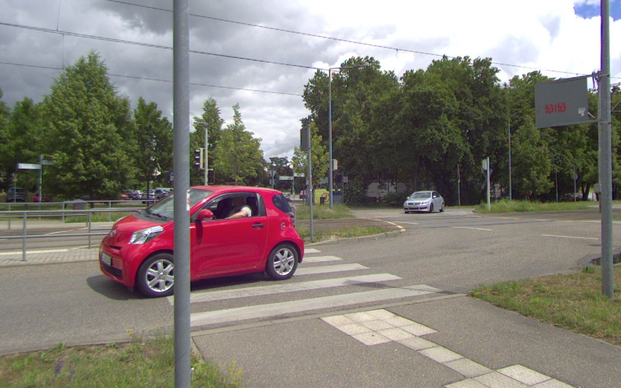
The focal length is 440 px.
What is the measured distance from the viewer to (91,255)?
833cm

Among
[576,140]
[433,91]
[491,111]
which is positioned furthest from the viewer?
[576,140]

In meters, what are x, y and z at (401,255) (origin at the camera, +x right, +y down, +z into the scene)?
(1.95, 1.26, 9.48)

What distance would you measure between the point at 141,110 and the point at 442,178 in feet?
108

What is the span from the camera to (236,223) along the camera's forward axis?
21.3 feet

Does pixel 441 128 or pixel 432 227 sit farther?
pixel 441 128

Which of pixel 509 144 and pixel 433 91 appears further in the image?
pixel 509 144

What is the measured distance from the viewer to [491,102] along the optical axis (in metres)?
49.0

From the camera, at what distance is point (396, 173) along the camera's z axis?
70.7 metres

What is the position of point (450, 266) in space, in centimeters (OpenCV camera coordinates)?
(256, 128, 815)

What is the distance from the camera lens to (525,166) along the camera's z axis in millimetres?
43268

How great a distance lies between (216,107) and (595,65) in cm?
3127

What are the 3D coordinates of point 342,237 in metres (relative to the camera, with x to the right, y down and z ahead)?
(0.84, 1.10, 11.62)

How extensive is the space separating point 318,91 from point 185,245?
65830 mm

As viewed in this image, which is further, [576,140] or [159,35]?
[576,140]

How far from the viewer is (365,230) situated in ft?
42.3

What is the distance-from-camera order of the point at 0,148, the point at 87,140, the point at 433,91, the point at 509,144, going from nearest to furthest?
the point at 87,140 → the point at 0,148 → the point at 433,91 → the point at 509,144

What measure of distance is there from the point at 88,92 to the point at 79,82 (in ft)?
2.74

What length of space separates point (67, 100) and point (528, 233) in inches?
920

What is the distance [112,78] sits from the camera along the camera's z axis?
87.9 feet

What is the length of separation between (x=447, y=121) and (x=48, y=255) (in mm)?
39542

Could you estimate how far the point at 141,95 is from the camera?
36.7 m

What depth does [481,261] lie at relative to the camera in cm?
865
